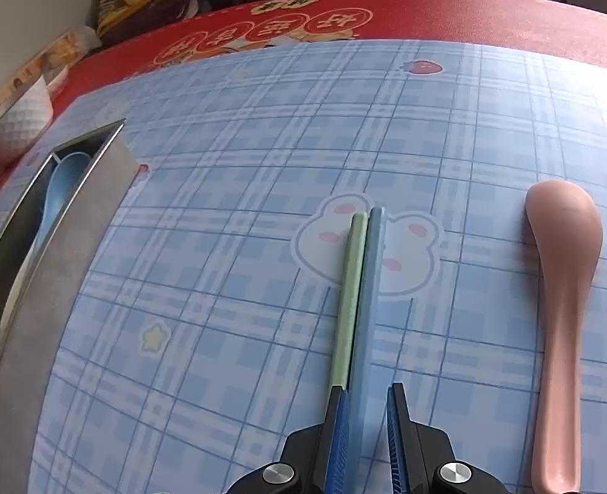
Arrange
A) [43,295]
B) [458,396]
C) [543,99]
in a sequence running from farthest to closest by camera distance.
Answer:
[543,99]
[43,295]
[458,396]

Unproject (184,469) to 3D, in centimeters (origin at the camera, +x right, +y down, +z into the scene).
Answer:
(-5.0, 8.4, 12.8)

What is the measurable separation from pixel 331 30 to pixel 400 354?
0.332 metres

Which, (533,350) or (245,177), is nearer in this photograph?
(533,350)

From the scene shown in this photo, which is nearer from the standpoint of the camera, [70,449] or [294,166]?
[70,449]

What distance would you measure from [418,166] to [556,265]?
0.089 metres

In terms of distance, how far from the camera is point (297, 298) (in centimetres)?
16.0

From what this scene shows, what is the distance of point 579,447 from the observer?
0.279ft

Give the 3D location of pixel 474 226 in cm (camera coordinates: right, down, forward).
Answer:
(7.5, -1.1, 15.9)

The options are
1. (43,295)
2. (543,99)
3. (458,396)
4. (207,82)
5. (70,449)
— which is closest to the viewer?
(458,396)

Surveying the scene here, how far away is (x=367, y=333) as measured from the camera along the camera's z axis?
0.457ft

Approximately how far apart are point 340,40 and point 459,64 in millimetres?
120

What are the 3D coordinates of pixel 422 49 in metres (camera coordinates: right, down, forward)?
(0.089, -0.166, 0.276)

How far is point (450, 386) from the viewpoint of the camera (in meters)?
0.121

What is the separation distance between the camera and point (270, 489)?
6.8 cm

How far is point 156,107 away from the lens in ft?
1.091

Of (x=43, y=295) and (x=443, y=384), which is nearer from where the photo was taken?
(x=443, y=384)

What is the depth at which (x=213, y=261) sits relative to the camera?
0.187 m

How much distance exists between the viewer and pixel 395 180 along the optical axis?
0.188 meters

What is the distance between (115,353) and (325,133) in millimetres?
169

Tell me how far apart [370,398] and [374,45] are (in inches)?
11.34

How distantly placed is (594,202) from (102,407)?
0.260 metres

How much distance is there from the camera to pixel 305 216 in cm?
18.8
